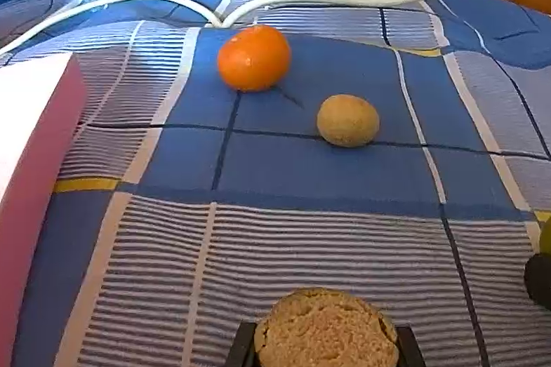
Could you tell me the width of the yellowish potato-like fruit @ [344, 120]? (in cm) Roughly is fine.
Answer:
3
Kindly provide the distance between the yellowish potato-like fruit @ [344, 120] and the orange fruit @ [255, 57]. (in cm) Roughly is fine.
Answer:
6
